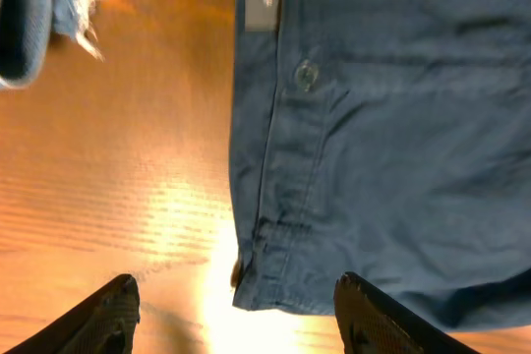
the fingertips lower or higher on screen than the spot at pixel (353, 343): Higher.
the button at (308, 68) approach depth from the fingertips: 17cm.
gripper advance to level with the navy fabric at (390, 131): 16cm.
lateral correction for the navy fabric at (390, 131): Right.
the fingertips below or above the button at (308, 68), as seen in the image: Below.
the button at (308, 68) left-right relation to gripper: Right.
